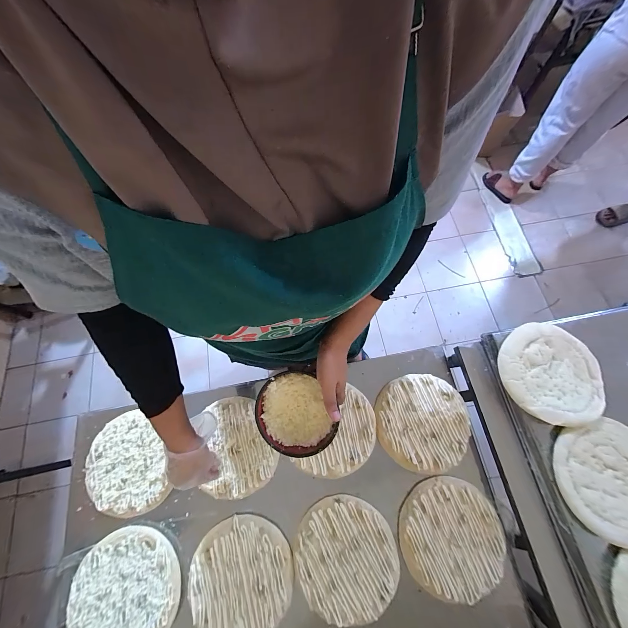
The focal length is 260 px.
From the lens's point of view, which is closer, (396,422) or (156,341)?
(156,341)

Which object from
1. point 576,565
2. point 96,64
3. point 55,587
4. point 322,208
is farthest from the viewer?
point 55,587

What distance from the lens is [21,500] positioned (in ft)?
3.739

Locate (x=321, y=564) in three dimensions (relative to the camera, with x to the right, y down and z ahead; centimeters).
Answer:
(1.4, 48.4, 51.1)

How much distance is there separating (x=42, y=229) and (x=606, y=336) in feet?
3.705

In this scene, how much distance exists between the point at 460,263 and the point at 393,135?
5.317ft

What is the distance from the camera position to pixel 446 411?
57.9cm

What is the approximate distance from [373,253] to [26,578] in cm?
190.9

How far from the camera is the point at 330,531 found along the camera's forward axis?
0.526m

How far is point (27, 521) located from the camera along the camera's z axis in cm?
113.5

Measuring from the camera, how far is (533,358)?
547 millimetres

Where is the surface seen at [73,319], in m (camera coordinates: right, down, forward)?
(-1.312, 0.032, 1.441)

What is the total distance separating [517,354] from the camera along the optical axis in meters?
0.550

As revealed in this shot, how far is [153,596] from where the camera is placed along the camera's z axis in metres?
0.500

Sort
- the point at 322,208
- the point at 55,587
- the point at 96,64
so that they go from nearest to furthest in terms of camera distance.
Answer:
the point at 96,64
the point at 322,208
the point at 55,587

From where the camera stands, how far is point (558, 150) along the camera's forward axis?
1365mm

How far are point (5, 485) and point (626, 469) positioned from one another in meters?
2.107

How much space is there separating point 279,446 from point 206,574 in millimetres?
320

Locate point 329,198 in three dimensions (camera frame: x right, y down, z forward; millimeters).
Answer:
(11, -82, 186)

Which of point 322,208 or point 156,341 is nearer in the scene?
point 322,208

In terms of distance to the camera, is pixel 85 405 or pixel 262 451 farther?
pixel 85 405

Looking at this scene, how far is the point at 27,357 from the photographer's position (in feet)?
4.569

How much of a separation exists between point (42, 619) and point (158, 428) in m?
1.494
